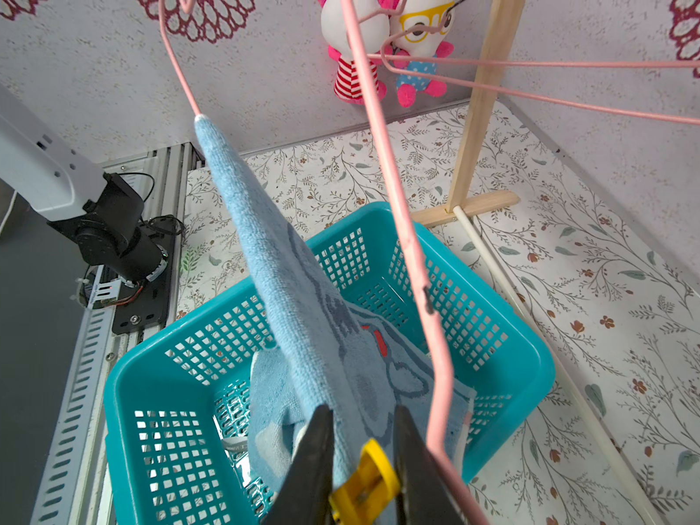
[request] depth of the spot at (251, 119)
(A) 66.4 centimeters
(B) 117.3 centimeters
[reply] (A)
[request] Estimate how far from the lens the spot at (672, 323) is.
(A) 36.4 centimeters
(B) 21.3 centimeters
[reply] (A)
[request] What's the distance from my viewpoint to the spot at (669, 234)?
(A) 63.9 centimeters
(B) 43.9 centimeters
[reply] (B)
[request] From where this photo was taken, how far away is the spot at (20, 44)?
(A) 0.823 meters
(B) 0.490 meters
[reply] (B)
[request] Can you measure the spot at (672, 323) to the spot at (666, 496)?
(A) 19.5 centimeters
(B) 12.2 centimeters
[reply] (A)
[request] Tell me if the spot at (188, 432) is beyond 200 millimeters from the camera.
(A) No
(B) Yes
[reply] (B)
